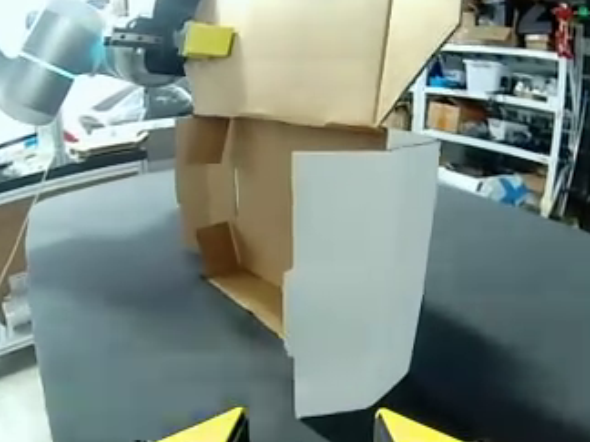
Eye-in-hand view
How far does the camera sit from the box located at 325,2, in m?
0.164 m
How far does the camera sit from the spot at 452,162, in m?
2.897 m
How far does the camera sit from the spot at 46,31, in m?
0.365 m
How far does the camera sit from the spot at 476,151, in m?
2.745 m
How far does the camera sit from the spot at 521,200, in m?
2.242 m
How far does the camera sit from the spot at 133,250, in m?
0.401 m
